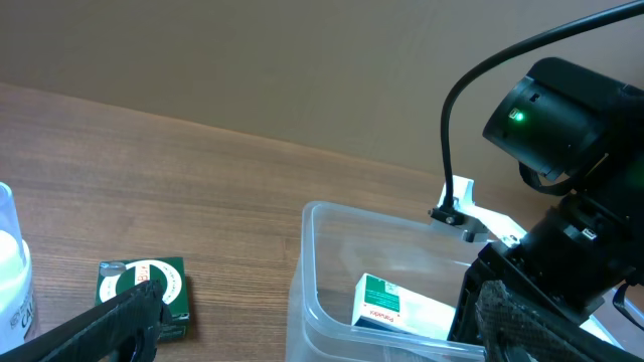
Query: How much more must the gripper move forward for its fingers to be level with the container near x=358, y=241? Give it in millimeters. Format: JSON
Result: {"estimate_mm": 179}
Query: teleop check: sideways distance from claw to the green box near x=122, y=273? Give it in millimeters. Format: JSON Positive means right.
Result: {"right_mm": -157}
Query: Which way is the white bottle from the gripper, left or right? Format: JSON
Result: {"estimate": "left"}
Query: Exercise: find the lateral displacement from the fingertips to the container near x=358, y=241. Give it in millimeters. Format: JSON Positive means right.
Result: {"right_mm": 34}
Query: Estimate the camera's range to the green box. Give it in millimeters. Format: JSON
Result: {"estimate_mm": 255}
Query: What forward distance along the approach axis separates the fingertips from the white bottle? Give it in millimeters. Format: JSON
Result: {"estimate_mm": 38}
